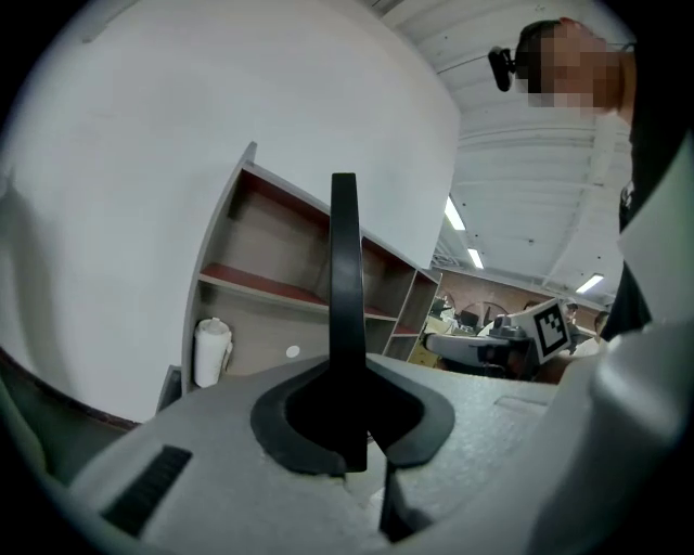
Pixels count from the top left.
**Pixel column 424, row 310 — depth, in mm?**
770

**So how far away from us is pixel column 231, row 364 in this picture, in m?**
0.408

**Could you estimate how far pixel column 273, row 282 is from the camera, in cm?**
41.4

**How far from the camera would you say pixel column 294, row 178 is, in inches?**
15.7

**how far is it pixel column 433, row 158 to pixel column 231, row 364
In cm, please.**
130.3

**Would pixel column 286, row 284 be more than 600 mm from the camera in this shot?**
no

